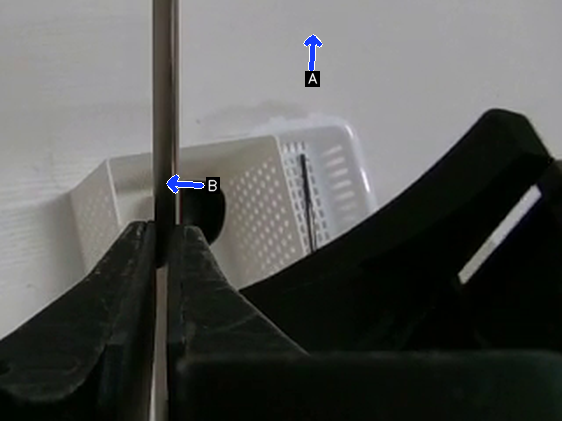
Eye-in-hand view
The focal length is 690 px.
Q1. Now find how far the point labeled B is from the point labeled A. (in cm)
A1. Taking depth into account, the point labeled A and the point labeled B are 53.5 centimetres apart.

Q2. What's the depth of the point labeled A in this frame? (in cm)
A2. The point labeled A has a depth from the camera of 61.8 centimetres.

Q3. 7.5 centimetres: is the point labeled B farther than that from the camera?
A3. yep

